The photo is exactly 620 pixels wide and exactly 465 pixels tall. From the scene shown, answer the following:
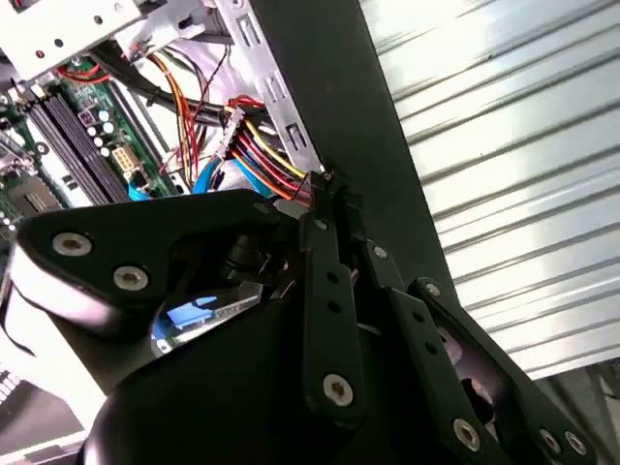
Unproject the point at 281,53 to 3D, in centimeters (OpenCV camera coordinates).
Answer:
(-1.0, -6.7, 14.6)

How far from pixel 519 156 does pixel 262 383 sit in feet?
1.122

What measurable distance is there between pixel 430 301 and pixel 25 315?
10.0cm

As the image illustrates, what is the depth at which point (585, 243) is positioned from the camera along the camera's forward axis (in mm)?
370

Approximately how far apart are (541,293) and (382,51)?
294 mm

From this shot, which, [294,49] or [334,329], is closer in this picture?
[334,329]

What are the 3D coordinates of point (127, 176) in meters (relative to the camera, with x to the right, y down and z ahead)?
(-0.156, -0.046, 0.329)

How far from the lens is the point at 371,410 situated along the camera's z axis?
72 millimetres

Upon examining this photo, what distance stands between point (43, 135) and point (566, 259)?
49.3 cm

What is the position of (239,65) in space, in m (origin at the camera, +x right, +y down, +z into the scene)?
(-0.054, -0.131, 0.303)

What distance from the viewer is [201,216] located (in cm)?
9.5

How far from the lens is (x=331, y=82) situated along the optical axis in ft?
0.491

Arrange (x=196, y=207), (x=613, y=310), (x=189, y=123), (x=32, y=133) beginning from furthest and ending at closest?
(x=613, y=310)
(x=32, y=133)
(x=189, y=123)
(x=196, y=207)

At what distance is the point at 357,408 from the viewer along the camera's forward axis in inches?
2.45

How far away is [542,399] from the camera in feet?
0.298

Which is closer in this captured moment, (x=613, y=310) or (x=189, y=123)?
(x=189, y=123)

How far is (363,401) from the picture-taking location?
6.4 centimetres

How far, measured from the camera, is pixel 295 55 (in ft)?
0.478

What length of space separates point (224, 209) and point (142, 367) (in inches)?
1.93

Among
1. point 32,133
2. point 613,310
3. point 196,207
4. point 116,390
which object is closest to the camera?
point 116,390

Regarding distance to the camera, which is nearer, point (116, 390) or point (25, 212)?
point (116, 390)

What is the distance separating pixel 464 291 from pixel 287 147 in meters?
0.307

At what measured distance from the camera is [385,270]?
4.65 inches
